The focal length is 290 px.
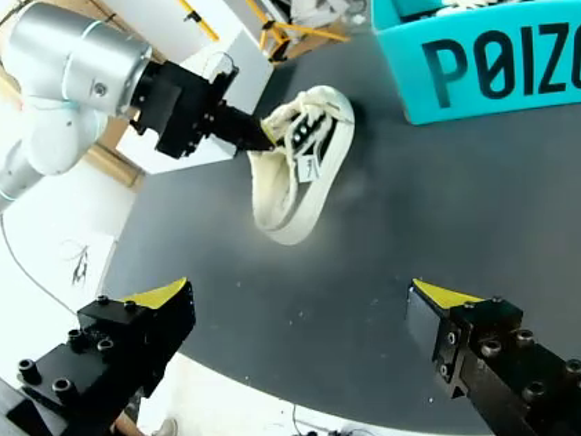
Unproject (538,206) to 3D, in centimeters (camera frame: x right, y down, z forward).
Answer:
(26.5, -0.3, 22.9)

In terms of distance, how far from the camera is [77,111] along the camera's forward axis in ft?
0.819

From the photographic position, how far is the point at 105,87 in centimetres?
23.5

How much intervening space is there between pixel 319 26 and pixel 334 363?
2.559m

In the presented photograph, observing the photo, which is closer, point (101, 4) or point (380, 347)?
point (380, 347)

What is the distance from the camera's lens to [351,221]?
36.3 centimetres

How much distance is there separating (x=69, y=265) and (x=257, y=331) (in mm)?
1419

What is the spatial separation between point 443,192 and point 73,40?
0.446 metres

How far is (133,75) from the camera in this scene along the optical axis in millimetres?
247

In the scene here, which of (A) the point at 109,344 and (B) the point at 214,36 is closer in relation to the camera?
(A) the point at 109,344

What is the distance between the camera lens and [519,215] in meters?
0.240

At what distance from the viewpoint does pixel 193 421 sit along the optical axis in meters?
1.160

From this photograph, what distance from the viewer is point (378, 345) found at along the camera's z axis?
27.6 centimetres

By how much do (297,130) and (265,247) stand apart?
0.569 feet

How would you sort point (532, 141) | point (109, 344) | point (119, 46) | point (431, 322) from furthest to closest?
point (532, 141) → point (119, 46) → point (431, 322) → point (109, 344)

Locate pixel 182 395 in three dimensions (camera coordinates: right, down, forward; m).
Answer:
(-0.575, 0.965, 1.279)

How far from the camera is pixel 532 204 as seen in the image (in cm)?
23.4

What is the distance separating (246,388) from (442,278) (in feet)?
3.698

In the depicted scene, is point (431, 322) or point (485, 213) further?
point (485, 213)

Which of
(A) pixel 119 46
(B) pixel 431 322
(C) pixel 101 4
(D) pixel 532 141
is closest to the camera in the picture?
(B) pixel 431 322

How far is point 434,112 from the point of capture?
0.332m

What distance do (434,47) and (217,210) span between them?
1.440 ft

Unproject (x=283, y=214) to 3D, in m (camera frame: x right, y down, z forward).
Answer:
(-0.009, -0.004, 0.381)
